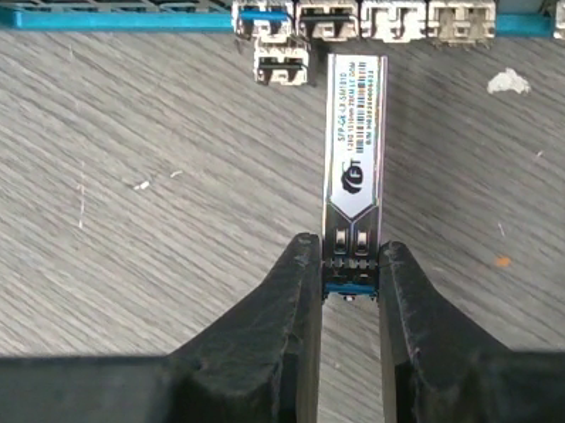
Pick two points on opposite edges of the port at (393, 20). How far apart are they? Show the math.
Physical size ≈ 1.4 cm
Endpoints: (359, 20), (426, 21)
Apparent size = √((426 - 359)² + (21 - 20)²) = 67 px
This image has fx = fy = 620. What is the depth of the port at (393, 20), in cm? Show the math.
Depth = focal length · physical size / apparent size = 620 · 1.4 / 67 = 13.0 cm
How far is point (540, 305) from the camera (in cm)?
15.9
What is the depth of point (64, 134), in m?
0.178
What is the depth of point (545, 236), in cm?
15.8
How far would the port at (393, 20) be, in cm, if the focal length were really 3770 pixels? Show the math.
Depth = focal length · physical size / apparent size = 3770 · 1.4 / 67 = 78.8 cm
